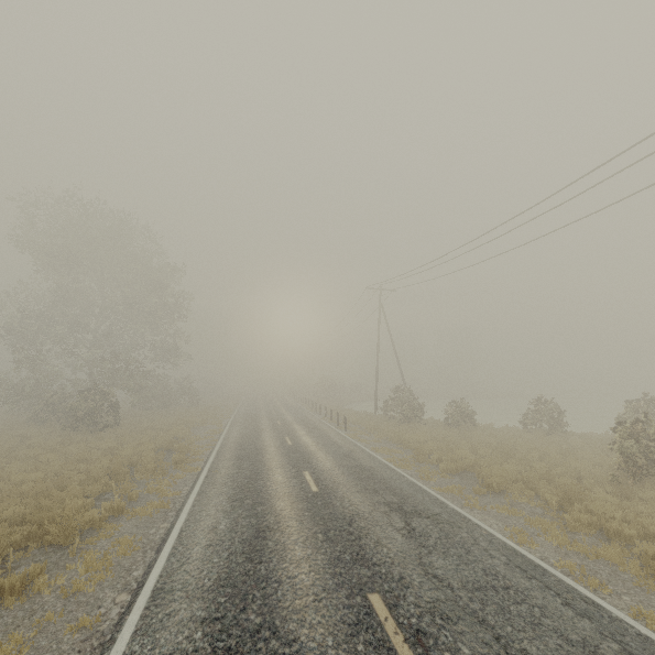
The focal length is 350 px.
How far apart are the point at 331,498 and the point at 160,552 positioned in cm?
455

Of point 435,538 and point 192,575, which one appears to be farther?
point 435,538

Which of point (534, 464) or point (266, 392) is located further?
point (266, 392)

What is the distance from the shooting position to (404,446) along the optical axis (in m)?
18.0

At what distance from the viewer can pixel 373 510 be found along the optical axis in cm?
917

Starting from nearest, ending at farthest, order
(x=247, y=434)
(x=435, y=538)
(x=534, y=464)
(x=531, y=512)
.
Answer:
(x=435, y=538), (x=531, y=512), (x=534, y=464), (x=247, y=434)

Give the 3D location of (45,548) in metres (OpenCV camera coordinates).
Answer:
(-6.11, 4.83, 7.58)

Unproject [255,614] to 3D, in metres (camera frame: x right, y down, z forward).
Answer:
(-1.06, 4.28, 5.16)

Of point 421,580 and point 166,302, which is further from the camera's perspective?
point 166,302

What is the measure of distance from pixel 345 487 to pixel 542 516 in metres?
5.50

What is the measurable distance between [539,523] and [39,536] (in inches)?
471

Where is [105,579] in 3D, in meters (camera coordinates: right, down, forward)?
(-4.14, 4.72, 6.49)

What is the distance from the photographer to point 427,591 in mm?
5690

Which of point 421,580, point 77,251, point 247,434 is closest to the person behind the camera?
point 421,580

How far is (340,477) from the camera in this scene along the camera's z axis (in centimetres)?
1214

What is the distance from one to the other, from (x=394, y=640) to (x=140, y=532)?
21.9 ft

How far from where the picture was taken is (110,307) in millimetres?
31413

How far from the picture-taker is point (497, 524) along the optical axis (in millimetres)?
8910

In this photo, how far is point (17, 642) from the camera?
492 centimetres

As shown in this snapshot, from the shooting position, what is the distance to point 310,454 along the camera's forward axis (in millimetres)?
15666

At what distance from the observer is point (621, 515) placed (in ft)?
30.4
